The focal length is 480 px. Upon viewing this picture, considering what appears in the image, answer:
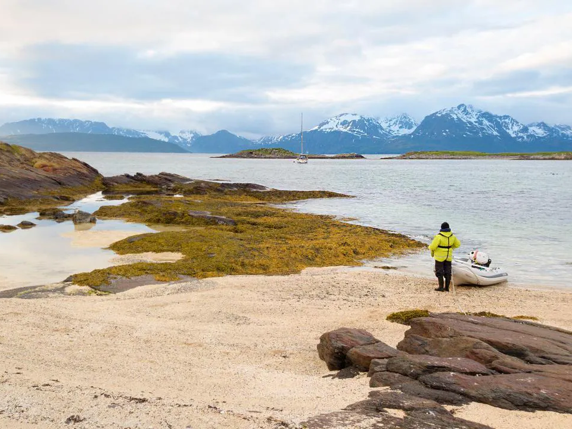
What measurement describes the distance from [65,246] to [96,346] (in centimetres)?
1594

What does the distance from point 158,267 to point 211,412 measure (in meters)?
13.4

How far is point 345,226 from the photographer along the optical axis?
32156 mm

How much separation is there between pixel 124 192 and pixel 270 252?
3818 centimetres

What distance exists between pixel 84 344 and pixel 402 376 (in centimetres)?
674

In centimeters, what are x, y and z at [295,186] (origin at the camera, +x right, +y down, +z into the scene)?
(157, -436, 7492)

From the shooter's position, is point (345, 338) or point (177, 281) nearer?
point (345, 338)

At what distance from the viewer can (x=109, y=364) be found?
915 centimetres

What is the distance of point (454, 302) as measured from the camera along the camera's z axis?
15.8 metres

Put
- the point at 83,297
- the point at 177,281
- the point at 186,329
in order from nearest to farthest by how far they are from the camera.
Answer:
the point at 186,329
the point at 83,297
the point at 177,281

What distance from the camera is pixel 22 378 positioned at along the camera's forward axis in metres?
7.76

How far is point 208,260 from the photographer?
21.1 meters

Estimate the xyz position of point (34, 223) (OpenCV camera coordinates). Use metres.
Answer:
(-16.52, 0.61, 31.50)

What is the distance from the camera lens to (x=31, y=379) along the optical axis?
7737 mm

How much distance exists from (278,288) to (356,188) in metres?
57.9

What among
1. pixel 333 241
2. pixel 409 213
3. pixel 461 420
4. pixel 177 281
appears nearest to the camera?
pixel 461 420

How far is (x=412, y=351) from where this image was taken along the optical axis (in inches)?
370

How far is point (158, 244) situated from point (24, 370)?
15853 mm

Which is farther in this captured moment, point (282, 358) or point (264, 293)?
point (264, 293)

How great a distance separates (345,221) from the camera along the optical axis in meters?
36.0

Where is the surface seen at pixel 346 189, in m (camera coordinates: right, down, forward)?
(9.11, -3.71, 71.36)

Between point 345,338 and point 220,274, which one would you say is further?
point 220,274

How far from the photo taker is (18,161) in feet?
203
